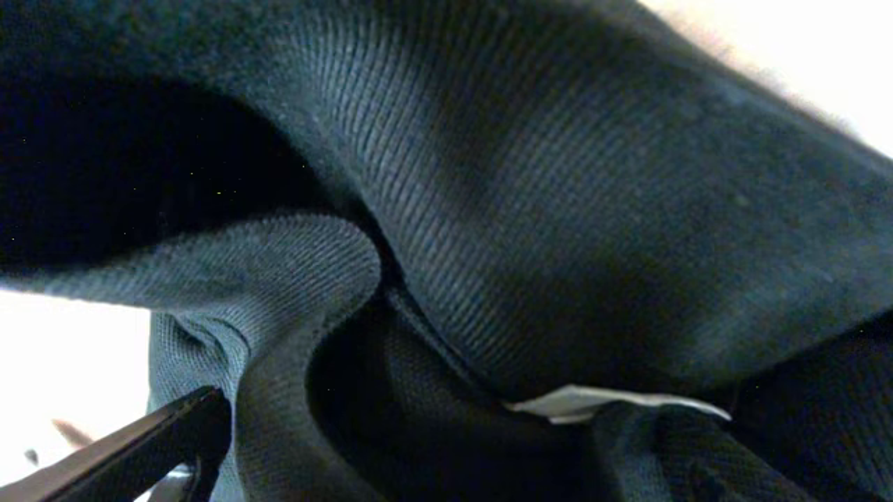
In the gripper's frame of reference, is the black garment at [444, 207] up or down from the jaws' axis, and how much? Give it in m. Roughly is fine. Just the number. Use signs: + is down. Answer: -0.04
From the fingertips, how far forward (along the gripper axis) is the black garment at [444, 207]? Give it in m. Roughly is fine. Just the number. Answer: 0.01
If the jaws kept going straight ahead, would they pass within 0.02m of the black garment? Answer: no
